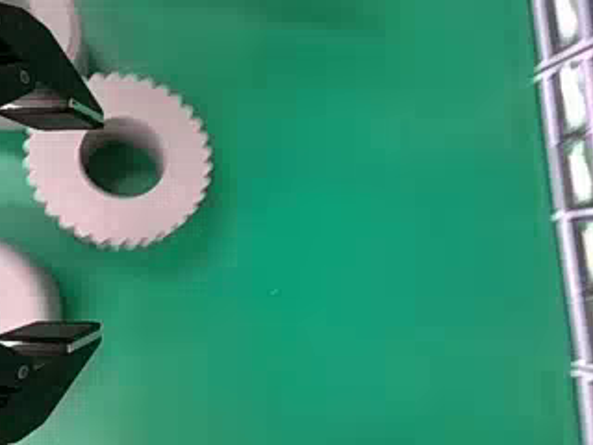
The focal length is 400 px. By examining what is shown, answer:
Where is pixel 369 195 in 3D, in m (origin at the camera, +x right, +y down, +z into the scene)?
(0.065, -0.024, 0.362)

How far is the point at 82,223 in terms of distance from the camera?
220 mm

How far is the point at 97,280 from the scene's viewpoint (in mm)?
266

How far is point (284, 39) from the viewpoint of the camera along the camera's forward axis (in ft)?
1.136

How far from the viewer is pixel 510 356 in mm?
404

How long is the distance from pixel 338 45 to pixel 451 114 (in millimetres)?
137

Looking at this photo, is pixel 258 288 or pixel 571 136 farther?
pixel 571 136

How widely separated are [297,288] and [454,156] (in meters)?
0.215

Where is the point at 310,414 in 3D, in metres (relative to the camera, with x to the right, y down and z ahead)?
(0.011, 0.152, 0.314)

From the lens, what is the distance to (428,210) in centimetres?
38.6

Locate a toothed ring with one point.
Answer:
(184, 175)

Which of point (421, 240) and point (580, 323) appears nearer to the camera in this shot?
point (421, 240)

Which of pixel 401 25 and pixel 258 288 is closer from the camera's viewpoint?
pixel 258 288

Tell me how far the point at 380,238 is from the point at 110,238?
0.227 meters

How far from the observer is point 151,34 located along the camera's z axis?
11.86 inches

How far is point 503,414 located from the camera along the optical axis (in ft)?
1.282

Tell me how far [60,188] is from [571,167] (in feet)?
1.556

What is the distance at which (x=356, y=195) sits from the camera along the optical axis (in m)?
0.356
